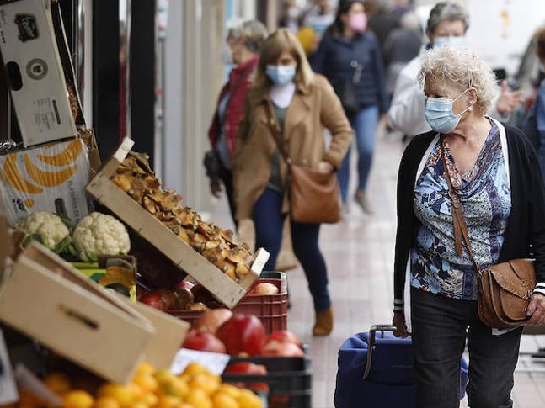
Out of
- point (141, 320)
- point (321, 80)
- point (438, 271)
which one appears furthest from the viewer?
point (321, 80)

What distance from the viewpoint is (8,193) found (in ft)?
40.4

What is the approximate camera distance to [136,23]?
20.3m

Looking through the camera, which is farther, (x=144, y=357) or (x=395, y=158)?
(x=395, y=158)

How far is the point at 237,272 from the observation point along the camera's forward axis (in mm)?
11936

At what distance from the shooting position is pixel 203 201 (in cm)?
3017

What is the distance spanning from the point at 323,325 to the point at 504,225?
869cm

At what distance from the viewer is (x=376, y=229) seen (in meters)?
30.4

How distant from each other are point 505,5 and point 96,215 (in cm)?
3124

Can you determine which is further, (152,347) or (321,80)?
(321,80)

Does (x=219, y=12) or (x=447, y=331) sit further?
(x=219, y=12)

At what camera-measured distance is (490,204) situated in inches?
446

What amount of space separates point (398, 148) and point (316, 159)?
2925cm

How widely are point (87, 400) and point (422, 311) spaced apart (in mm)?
3836

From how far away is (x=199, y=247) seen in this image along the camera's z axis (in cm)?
1199

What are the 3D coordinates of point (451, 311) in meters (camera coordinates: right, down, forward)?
(0.66, 0.40, 11.58)

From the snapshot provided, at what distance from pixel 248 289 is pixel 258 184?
22.5ft

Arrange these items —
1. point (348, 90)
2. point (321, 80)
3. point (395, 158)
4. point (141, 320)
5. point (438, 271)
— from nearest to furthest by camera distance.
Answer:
point (141, 320)
point (438, 271)
point (321, 80)
point (348, 90)
point (395, 158)

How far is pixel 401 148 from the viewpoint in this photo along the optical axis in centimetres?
4779

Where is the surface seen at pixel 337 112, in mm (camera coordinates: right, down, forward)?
(390, -553, 18959)

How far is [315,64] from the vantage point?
102 ft

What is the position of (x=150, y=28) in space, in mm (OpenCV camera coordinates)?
(-785, -1132, 20313)

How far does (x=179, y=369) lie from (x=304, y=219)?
9890mm
